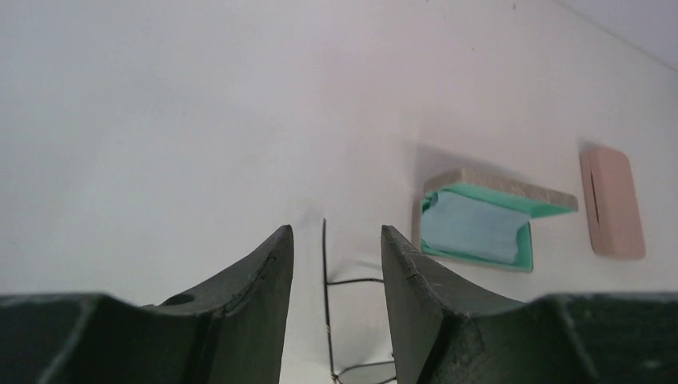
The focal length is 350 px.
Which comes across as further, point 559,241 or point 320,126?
point 559,241

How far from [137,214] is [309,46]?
0.832 ft

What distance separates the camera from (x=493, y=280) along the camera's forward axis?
402mm

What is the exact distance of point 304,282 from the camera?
0.323 m

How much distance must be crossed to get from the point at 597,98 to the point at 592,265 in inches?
11.58

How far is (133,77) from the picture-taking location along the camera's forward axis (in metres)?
0.316

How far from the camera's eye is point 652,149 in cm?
59.5

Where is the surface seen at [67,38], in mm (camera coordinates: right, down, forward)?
(-245, -140, 304)

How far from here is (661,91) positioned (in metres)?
0.659

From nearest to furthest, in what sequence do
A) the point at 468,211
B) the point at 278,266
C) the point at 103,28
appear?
the point at 278,266
the point at 103,28
the point at 468,211

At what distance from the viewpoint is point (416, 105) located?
42.9cm

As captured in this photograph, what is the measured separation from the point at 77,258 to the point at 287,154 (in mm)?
195

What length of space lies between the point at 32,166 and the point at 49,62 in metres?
0.095

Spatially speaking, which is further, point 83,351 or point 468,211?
point 468,211

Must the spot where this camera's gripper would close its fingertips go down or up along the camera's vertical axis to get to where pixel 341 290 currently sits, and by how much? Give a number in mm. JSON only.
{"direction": "down", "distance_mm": 75}

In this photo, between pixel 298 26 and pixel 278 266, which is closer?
pixel 278 266

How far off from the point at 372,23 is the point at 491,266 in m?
0.334

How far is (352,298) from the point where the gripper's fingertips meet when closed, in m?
0.205

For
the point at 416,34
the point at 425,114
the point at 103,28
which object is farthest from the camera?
the point at 416,34

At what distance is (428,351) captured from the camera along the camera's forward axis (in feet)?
0.227

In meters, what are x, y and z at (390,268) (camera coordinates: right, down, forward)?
(0.017, 0.025, 0.118)

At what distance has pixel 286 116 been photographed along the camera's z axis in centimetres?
36.1

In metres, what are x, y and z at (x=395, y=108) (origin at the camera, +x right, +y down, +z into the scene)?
(0.064, -0.104, 0.415)

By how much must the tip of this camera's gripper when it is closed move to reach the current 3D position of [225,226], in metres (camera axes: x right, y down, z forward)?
(-0.103, 0.011, 0.162)

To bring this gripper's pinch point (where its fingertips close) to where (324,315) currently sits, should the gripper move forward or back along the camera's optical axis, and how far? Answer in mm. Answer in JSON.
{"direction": "forward", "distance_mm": 173}

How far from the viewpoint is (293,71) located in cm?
37.8

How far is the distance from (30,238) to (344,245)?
0.835 feet
